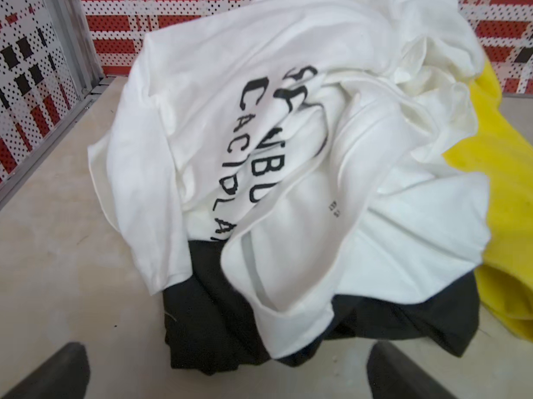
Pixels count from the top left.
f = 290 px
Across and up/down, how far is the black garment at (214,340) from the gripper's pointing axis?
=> 5mm left and 62mm down.
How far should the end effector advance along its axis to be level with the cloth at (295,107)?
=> Around 93mm.
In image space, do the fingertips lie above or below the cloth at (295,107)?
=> Below.
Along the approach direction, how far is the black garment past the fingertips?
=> Around 56mm.
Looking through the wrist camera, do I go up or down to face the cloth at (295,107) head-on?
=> Up.
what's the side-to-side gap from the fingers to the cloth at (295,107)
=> 39mm right.
